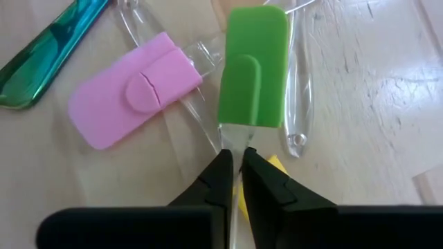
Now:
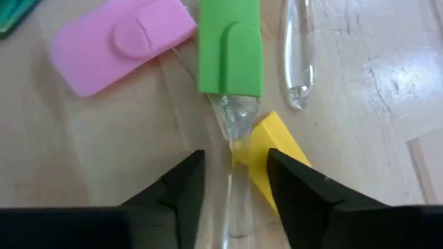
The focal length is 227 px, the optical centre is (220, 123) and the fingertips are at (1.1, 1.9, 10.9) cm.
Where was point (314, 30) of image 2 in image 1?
[312, 71]
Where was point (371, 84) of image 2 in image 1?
[372, 121]
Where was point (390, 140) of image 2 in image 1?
[394, 177]
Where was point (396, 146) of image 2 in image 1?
[401, 183]
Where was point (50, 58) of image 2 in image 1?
[69, 114]
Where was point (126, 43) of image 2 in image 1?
[136, 99]
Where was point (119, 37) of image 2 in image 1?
[130, 93]
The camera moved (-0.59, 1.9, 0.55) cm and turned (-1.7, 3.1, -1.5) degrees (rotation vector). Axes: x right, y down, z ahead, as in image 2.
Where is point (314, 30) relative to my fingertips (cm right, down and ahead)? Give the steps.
Same point in image 1: (312, 71)
Lens distortion: small
Corrected for the turn = (312, 71) rotated by (1.7, -3.1, 1.5) degrees = (300, 67)
Shift in y = 67 - 30 = 37 px
Pixels from centre = 67 - 123 = -56 px
Depth = (focal length * move down - pixels from centre * move ahead) / shift = (227 * 1.9 - (-56) * 0.55) / 37 = (431.3 - (-30.8)) / 37 = 462.1 / 37 = 12.5 cm
Right of the camera = (x - centre x) * depth / focal length = (314 - 220) * 12.5 / 227 = 5.2 cm
Down from the camera = (y - centre y) * depth / focal length = (30 - 123) * 12.5 / 227 = -5.1 cm
From the fingertips = (right, down, depth) - fingertips = (5.2, -5.1, 12.5) - (1.1, 1.9, 10.9) = (4.1, -7.0, 1.6) cm
If I closed now, would that point be between the fingertips? no
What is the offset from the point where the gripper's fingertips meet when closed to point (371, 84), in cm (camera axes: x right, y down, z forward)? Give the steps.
Same point in image 1: (372, 121)
Lens distortion: small
Corrected for the turn = (372, 121) rotated by (1.7, -3.1, 1.5) degrees = (355, 118)
Shift in y = 118 - 84 = 34 px
Pixels from centre = 118 - 123 = -5 px
Depth = (focal length * move down - pixels from centre * move ahead) / shift = (227 * 1.9 - (-5) * 0.55) / 34 = (431.3 - (-2.75)) / 34 = 434.05 / 34 = 12.8 cm
Right of the camera = (x - centre x) * depth / focal length = (371 - 220) * 12.8 / 227 = 8.5 cm
Down from the camera = (y - centre y) * depth / focal length = (84 - 123) * 12.8 / 227 = -2.2 cm
From the fingertips = (right, down, depth) - fingertips = (8.5, -2.2, 12.8) - (1.1, 1.9, 10.9) = (7.4, -4.1, 1.9) cm
If I closed now, would that point be between the fingertips? no
